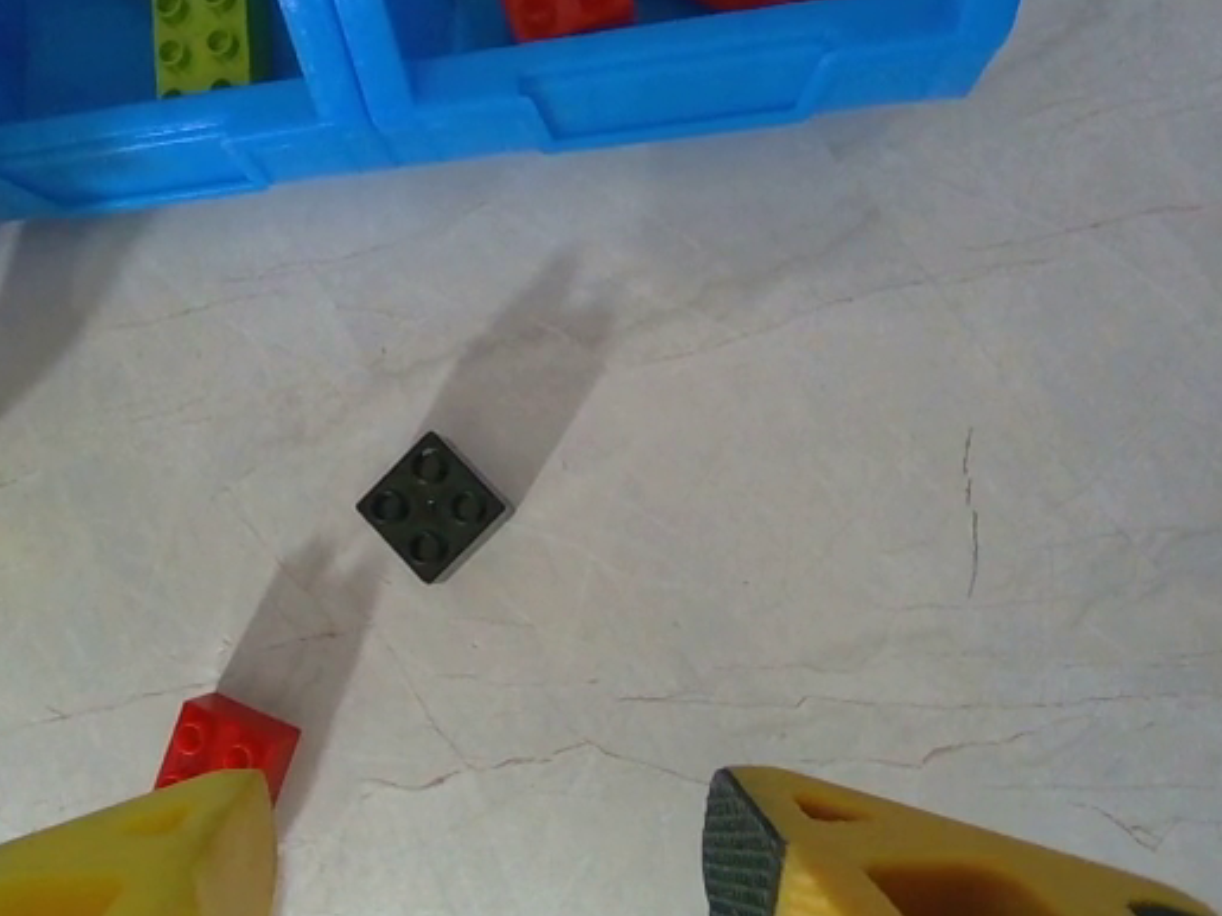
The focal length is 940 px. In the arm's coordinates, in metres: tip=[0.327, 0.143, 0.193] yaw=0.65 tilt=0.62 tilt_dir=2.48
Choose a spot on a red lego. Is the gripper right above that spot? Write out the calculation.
Red lego: at (226, 743)
Going straight down, the gripper lands at: (599, 673)
Offset right in the picture ≈ -0.107 m
Offset up in the picture ≈ -0.020 m
Picture right, in the arm's axes = (cos(yaw), sin(yaw)) = (cos(0.65), sin(0.65)) = (0.796, 0.605)
Picture up, in the arm's axes = (-sin(yaw), cos(yaw)) = (-0.605, 0.796)
Move = offset right * picture right + offset up * picture up = -0.107 * (0.796, 0.605) + (-0.020) * (-0.605, 0.796) = (-0.073, -0.081) m
Target = tip + move = (0.327, 0.143) + (-0.073, -0.081) = (0.254, 0.062) m
Length of the move = sqrt((-0.073)^2 + (-0.081)^2) = 0.109 m
Lined up (within 0.02 m)? 0.109 >= 0.02, so no
